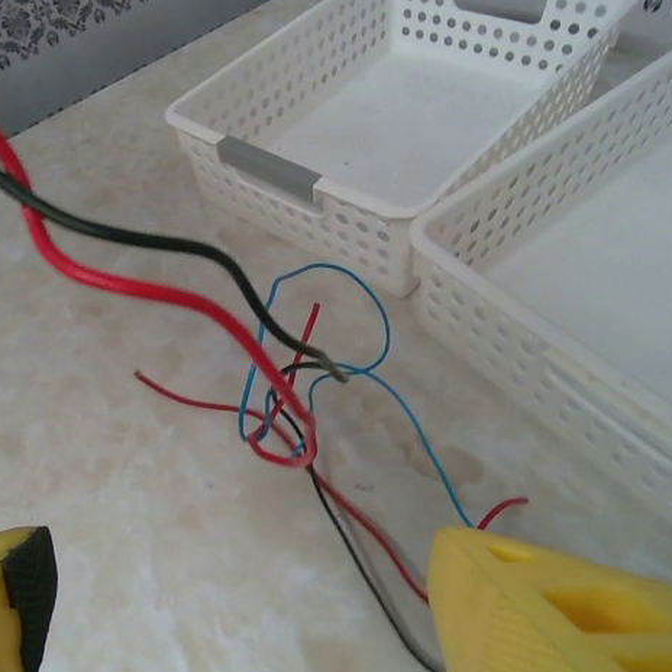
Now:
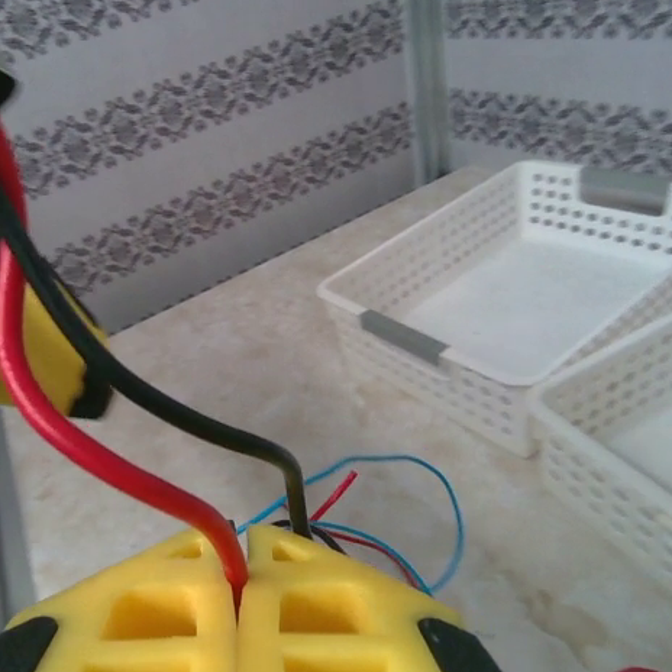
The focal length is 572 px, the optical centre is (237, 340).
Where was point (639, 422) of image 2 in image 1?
[511, 251]
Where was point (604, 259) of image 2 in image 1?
[478, 77]
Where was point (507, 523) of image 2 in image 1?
[384, 369]
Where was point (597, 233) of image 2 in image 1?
[471, 46]
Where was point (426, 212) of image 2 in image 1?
[287, 24]
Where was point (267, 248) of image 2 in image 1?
[104, 72]
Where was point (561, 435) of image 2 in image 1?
[447, 271]
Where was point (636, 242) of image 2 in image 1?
[510, 55]
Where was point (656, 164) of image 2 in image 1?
out of view
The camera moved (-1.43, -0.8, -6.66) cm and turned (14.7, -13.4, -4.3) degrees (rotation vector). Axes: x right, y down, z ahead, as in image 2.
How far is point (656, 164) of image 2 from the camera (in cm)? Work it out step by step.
Same point in image 1: out of view, so can't triangulate
Estimated depth ≈ 57.8 cm
